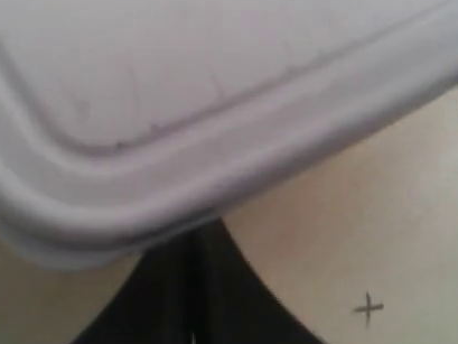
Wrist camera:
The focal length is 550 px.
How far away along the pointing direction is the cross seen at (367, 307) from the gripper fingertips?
Around 35 mm.
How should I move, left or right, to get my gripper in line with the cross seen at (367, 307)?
Right.
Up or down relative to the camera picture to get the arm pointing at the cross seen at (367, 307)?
Down.
